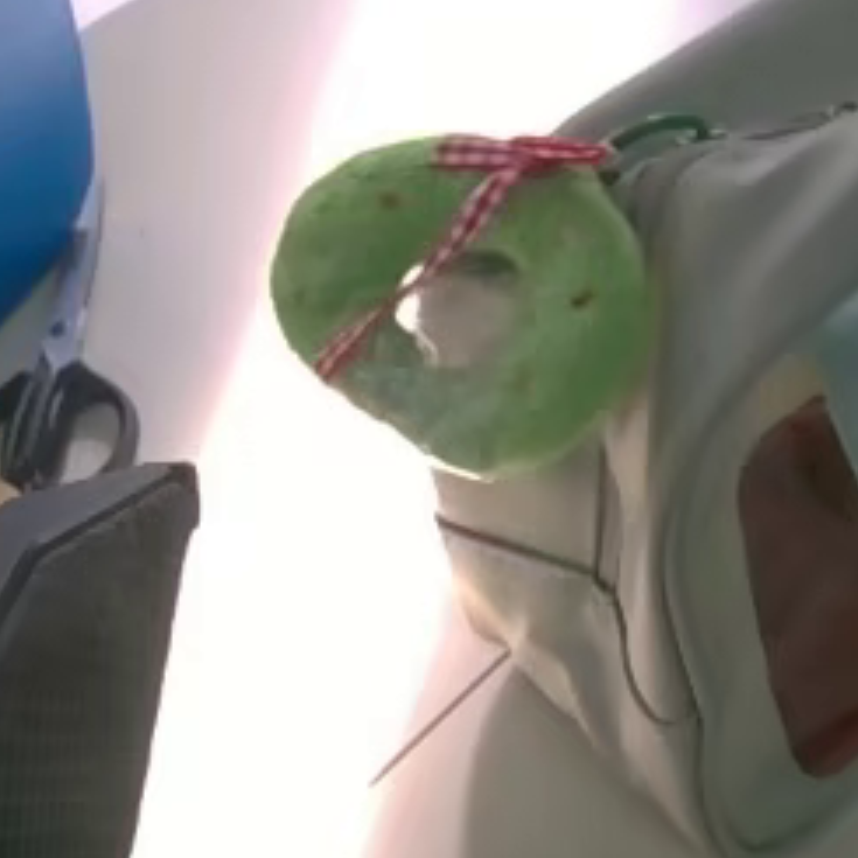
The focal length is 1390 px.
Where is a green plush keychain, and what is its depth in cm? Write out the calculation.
Location: (509, 232)
Endpoints: (296, 347), (642, 261)
Apparent size = √((642 - 296)² + (347 - 261)²) = 357 px
True size ≈ 6.2 cm
Depth = focal length × true size / apparent size = 1390 × 6.2 / 357 = 24.1 cm
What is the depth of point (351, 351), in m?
0.237
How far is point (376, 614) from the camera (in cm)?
38.3
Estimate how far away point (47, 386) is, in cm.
44.5
